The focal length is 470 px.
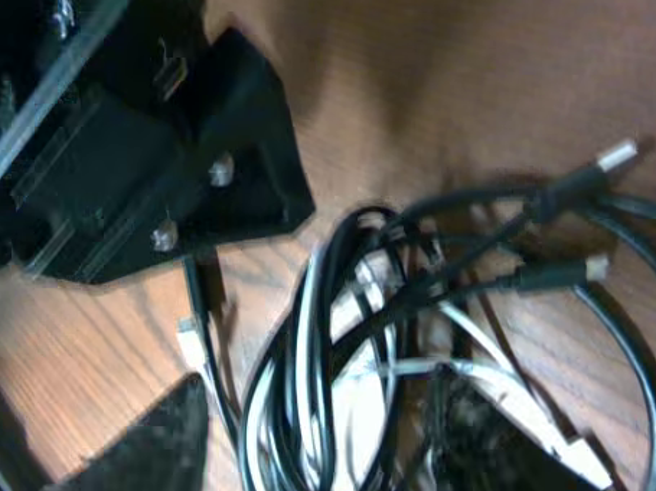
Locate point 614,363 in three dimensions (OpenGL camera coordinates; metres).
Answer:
(0.092, -0.038, -0.154)

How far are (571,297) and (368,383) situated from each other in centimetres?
8.3

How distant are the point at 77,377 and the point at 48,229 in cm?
24.0

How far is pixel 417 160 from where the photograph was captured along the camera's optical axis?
18.8 centimetres

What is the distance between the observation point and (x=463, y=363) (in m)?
0.17

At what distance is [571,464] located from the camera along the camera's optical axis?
158 mm

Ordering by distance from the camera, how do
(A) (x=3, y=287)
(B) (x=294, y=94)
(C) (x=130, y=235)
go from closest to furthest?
(C) (x=130, y=235) → (B) (x=294, y=94) → (A) (x=3, y=287)

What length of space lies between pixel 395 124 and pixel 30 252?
0.470 feet

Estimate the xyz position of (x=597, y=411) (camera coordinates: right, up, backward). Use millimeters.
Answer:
(88, -54, -156)

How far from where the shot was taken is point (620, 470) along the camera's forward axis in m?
0.15

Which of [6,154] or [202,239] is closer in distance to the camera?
[6,154]

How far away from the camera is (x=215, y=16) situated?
243mm

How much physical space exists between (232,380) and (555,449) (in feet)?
0.46

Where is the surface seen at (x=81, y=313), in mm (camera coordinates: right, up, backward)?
(-156, -43, -288)

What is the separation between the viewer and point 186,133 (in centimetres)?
9.3

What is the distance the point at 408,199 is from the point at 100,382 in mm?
218

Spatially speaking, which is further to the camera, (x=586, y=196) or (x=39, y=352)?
(x=39, y=352)

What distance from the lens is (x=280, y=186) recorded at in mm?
128

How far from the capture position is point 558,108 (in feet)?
0.54

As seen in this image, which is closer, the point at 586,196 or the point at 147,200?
the point at 147,200

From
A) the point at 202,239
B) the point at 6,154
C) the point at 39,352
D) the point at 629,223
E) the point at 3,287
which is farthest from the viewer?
the point at 3,287

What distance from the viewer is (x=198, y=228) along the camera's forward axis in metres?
0.13

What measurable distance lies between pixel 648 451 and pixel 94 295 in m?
0.28
